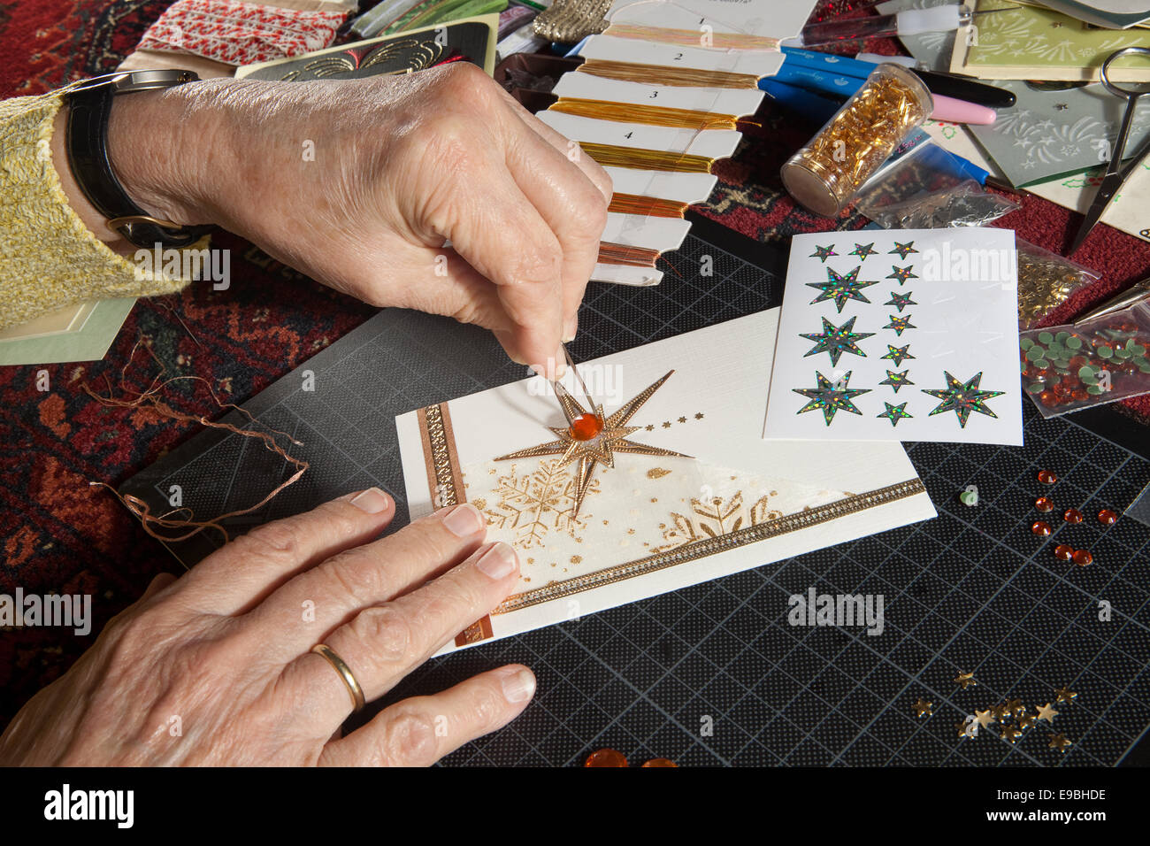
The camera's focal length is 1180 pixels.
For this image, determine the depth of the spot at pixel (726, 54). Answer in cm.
56.4 cm
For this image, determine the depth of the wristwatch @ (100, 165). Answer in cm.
44.3 cm
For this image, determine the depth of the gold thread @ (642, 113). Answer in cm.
55.4 cm
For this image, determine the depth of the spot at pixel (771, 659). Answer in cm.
40.0 cm
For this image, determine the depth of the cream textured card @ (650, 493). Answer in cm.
44.3 cm
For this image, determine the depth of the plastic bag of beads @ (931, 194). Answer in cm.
51.7 cm
